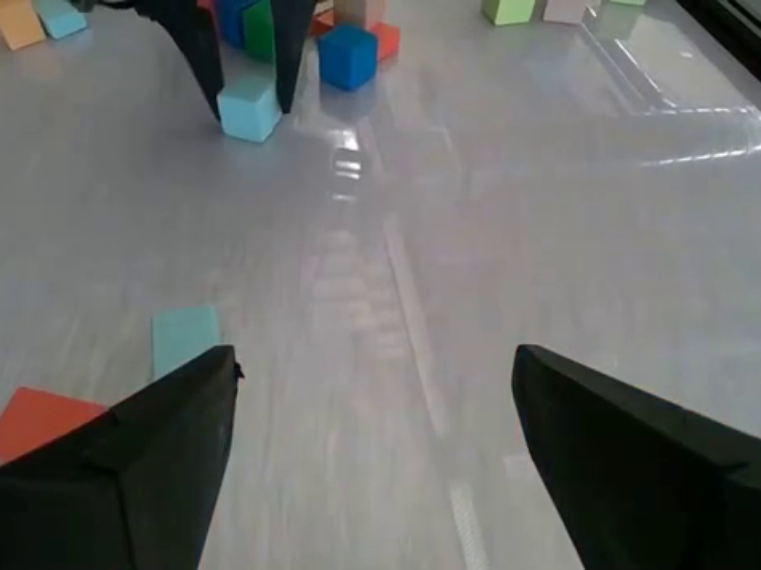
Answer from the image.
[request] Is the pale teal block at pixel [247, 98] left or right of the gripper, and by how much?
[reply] 6 cm to the left
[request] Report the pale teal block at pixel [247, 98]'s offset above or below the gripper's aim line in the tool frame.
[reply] 5 cm up
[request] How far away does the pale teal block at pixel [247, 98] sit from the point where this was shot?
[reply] 32 cm
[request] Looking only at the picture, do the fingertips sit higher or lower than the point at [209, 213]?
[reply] lower
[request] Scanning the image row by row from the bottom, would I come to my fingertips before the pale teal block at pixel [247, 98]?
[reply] yes
